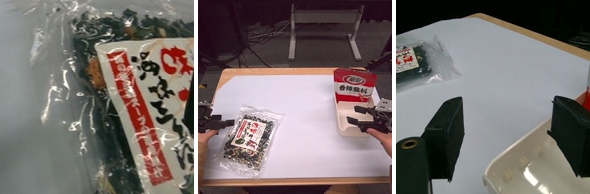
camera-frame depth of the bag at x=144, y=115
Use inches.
6.0
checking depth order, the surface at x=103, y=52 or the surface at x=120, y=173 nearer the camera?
surface at x=120, y=173
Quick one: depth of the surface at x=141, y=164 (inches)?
5.6
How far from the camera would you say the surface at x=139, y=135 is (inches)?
5.8
